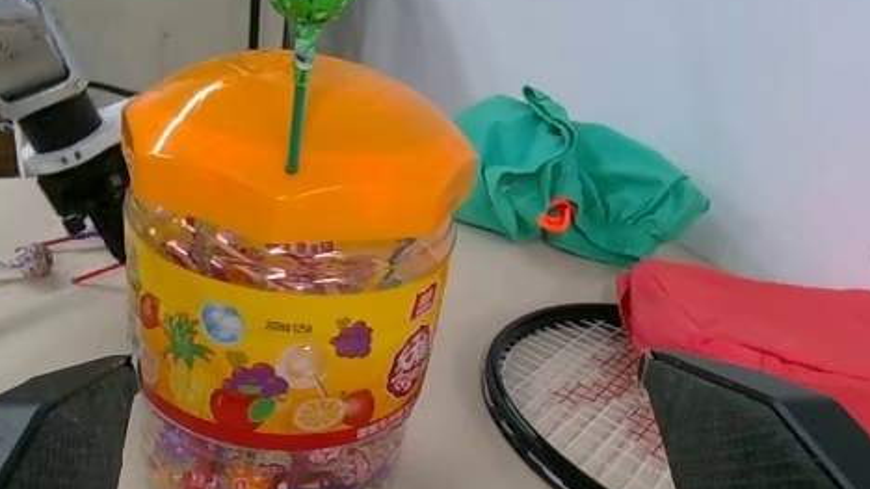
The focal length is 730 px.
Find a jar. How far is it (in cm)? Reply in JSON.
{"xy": [285, 354], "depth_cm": 29.0}
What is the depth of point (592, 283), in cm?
66.3
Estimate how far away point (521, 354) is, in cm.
51.8
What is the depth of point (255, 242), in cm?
26.8
